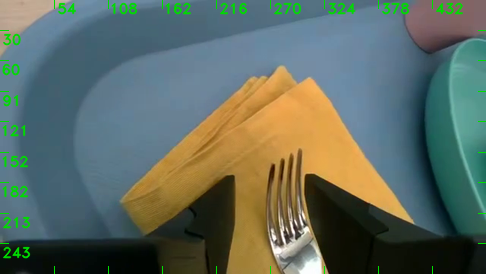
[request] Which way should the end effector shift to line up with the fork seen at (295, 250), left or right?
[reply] Right, no doubt.
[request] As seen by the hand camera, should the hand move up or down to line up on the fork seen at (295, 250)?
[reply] Down, toward the fork seen at (295, 250).
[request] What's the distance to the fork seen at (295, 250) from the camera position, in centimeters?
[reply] Depth: 12 centimetres.
